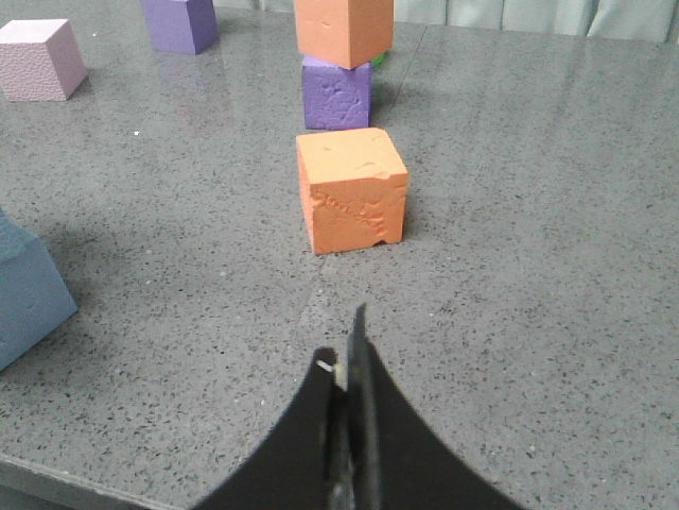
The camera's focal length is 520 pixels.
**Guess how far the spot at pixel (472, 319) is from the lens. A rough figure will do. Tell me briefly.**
Roughly 31 centimeters from the viewpoint.

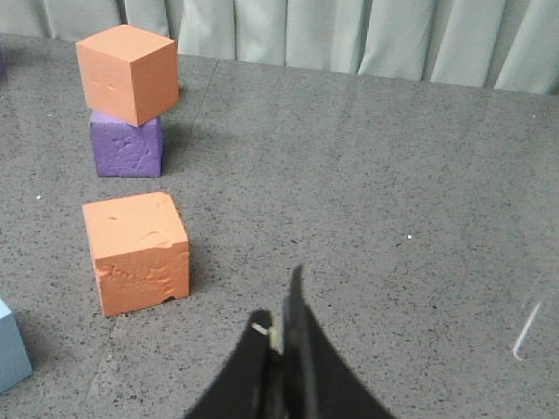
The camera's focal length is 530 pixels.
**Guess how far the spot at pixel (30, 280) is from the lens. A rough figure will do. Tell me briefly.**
Roughly 41 centimeters from the viewpoint.

